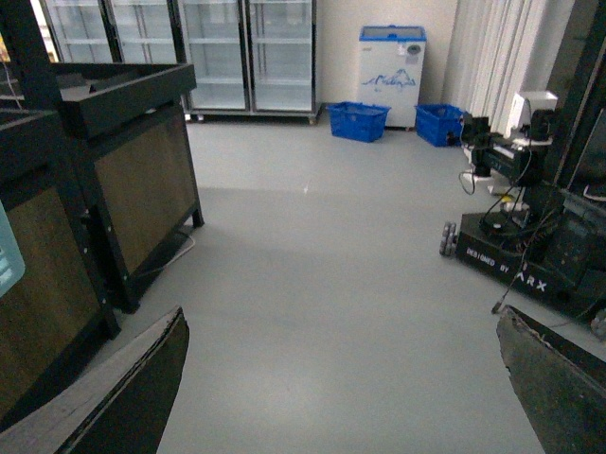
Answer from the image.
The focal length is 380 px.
1. How much distance separates the camera from the spot at (110, 384)?
It's 7.0 cm away.
2. The spot at (563, 374) is how far from the camera?
I'd estimate 7.7 cm.
3. Along the viewing direction, how far away is the spot at (88, 198)?
Looks like 103.8 cm.
4. Which is further off, the spot at (85, 192) or the spot at (85, 392)?
Looks like the spot at (85, 192).
